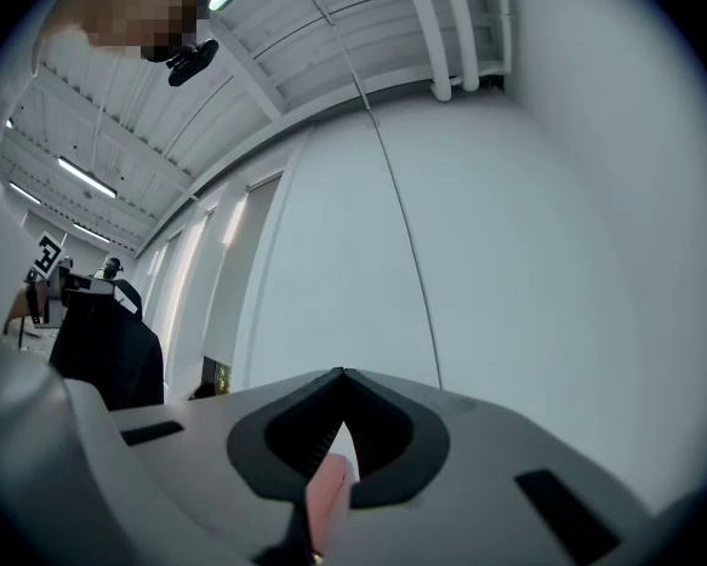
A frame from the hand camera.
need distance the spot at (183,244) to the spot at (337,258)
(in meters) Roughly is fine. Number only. 2.35
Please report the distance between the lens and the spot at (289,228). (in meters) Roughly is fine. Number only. 0.85
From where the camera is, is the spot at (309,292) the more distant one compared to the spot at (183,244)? no
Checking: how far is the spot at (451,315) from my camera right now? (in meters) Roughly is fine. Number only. 0.47
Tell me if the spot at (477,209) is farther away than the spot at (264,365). no
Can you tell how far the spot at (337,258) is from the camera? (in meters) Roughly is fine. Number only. 0.68
